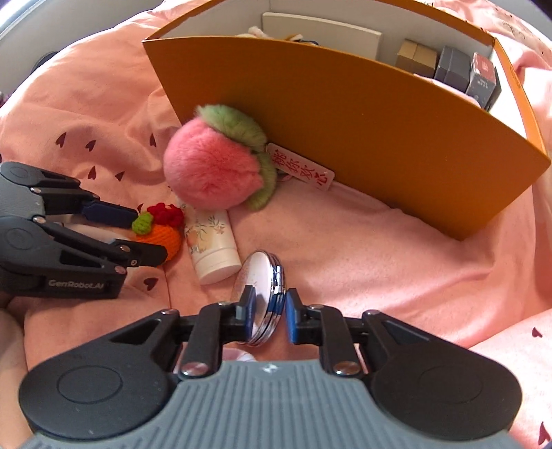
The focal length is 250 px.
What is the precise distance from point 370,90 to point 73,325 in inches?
8.00

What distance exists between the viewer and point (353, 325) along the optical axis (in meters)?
0.08

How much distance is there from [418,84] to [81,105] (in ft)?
1.01

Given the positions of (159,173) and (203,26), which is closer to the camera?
(203,26)

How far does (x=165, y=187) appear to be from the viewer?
0.27 metres

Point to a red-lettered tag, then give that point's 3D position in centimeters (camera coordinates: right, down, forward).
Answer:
(300,171), at (2.4, -5.0, 20.5)

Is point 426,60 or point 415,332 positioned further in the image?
point 426,60

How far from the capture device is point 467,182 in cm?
12.5

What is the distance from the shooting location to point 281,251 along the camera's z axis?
0.20m

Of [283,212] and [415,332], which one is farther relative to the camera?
[283,212]

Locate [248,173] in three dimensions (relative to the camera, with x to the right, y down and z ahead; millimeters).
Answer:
(-17, -44, 189)

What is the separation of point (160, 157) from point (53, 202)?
0.422 ft

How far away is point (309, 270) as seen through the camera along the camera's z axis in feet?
0.59

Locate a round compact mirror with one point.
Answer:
(262,297)

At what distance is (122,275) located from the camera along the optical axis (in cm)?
12.6

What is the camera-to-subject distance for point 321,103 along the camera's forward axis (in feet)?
0.46

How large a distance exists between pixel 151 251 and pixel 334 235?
137 millimetres

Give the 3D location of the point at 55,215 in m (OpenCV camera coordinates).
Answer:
(-0.166, -0.014, 0.147)

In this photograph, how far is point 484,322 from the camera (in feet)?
0.43

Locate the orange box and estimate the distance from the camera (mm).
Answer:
(362, 114), 132 mm
